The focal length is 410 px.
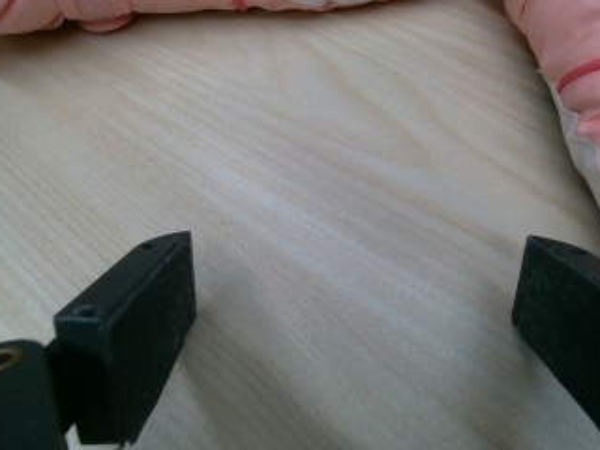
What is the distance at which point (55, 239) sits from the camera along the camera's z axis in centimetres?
11.6

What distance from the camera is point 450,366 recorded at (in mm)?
96

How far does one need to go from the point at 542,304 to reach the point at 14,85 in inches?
6.89

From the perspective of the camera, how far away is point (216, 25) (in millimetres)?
158

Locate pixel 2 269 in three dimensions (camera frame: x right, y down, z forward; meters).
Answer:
(-0.080, 0.012, 0.112)

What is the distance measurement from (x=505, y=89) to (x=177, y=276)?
12.7 centimetres

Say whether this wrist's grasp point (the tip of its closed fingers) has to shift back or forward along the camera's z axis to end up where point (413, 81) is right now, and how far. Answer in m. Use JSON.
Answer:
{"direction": "forward", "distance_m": 0.030}

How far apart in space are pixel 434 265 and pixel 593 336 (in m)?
0.045

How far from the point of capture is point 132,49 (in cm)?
15.3

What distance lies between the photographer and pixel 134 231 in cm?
11.6

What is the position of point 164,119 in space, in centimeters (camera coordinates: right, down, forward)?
(-4.5, -3.5, 13.6)

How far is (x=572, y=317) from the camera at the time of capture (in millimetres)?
72

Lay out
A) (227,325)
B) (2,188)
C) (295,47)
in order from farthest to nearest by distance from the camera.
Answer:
(295,47)
(2,188)
(227,325)

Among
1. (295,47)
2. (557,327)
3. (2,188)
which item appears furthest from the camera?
(295,47)

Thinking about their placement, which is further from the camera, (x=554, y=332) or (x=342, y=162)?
(x=342, y=162)

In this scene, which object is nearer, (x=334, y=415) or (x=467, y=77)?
(x=334, y=415)

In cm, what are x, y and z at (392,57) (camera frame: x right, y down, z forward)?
(3.4, -6.2, 14.8)

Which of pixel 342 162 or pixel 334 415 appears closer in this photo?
pixel 334 415

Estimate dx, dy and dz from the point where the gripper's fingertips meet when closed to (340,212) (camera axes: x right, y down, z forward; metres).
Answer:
(-0.001, -0.010, 0.006)

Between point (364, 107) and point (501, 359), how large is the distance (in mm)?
87

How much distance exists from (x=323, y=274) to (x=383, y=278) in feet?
0.052

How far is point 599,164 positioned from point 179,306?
0.106 meters

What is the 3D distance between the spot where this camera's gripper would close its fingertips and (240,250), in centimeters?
2.9

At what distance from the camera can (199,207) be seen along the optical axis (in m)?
0.120

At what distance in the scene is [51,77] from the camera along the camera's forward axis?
0.481 ft

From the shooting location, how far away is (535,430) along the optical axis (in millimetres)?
89

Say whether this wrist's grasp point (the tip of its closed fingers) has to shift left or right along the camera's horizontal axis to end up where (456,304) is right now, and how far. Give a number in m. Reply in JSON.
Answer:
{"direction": "right", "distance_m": 0.028}
